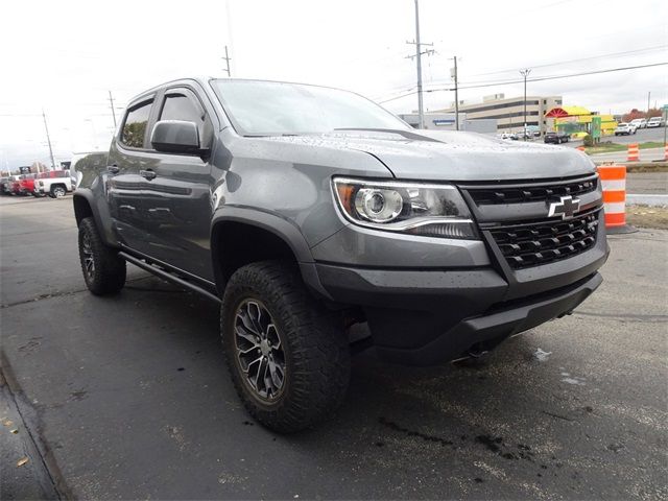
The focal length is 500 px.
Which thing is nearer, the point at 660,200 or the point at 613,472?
the point at 613,472

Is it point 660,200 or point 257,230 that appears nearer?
point 257,230

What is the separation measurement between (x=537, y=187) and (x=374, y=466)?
1.49 metres

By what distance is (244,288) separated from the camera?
2.59 metres

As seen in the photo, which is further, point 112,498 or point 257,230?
point 257,230

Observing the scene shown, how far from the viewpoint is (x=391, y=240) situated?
6.66ft

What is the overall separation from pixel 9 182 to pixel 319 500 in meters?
42.7

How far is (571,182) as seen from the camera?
2471mm

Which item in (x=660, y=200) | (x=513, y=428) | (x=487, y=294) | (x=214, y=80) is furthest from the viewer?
(x=660, y=200)

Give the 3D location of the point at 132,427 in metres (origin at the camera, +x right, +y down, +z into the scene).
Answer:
(-1.11, 0.98, 2.78)

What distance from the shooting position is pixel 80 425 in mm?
2818

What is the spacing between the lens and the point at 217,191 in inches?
113

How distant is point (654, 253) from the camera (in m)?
6.05

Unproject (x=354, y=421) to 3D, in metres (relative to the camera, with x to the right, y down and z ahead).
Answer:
(0.11, 0.94, 2.76)

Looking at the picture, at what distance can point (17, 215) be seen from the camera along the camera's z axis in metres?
18.5

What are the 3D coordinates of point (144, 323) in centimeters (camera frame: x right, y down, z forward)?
(-171, 65, 455)

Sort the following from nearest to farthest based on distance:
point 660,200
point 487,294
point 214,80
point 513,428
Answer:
point 487,294
point 513,428
point 214,80
point 660,200

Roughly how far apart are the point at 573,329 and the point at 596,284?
4.64 feet

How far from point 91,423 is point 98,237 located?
271 centimetres

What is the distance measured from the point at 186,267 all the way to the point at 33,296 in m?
3.26

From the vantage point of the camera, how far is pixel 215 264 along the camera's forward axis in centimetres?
295

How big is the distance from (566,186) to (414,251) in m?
0.96

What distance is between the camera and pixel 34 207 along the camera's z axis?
22.8m
